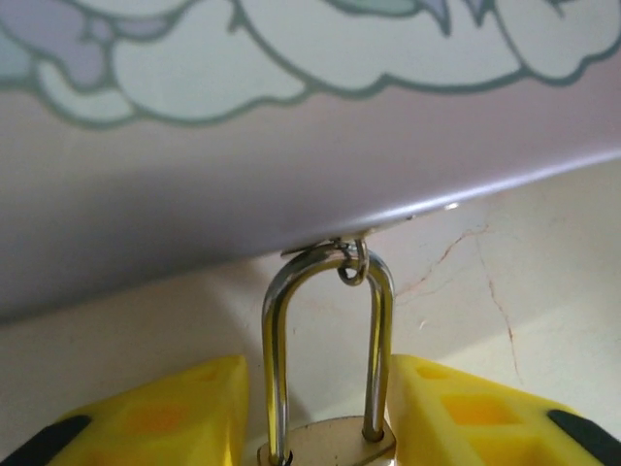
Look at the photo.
The distance between the lens and the pale blue cartoon tin at (292, 116) is 2.9 cm.
The distance between the lens and the padlock at (327, 442) is 8.4 cm.
The distance between the lens and the point at (401, 452) is 8.1 cm.
The distance between the lens and the silver shackle at (325, 292) is 10.5 cm.
The distance between the lens and the point at (36, 443) is 5.7 cm.
The distance between the lens and the point at (28, 227) is 2.5 cm.
